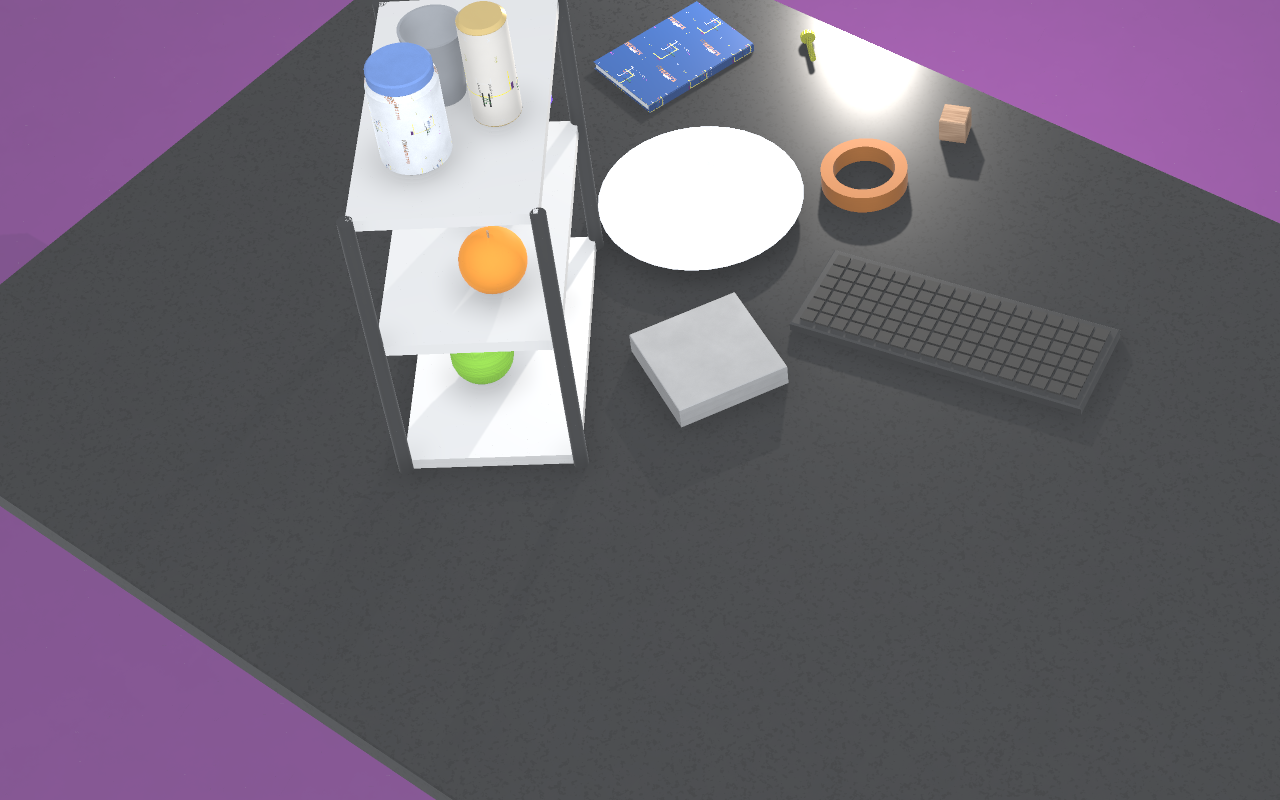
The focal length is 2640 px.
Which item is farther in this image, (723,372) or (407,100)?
(723,372)

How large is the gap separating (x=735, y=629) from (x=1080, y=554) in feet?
1.246

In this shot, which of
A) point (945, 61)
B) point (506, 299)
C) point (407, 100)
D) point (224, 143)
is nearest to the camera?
point (407, 100)

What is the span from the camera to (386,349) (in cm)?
285.6

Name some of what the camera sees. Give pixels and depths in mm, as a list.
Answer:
- can [489, 63]: 2715 mm

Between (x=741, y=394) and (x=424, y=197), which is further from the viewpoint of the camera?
(x=741, y=394)

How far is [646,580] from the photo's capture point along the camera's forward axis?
286.6 cm

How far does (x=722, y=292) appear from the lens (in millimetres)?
3142

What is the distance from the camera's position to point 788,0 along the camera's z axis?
4451mm

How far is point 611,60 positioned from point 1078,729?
3.849 feet

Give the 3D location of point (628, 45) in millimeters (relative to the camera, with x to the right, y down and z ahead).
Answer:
(-15, -462, 3438)

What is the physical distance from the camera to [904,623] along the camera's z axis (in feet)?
9.167

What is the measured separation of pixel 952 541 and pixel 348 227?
0.734 meters

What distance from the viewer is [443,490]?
2.979m

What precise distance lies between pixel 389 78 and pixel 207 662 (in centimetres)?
124.1

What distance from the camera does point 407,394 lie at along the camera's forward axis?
10.111 ft

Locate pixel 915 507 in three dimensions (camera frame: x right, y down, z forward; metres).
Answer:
(0.302, 0.118, 2.897)

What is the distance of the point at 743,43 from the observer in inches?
134.59
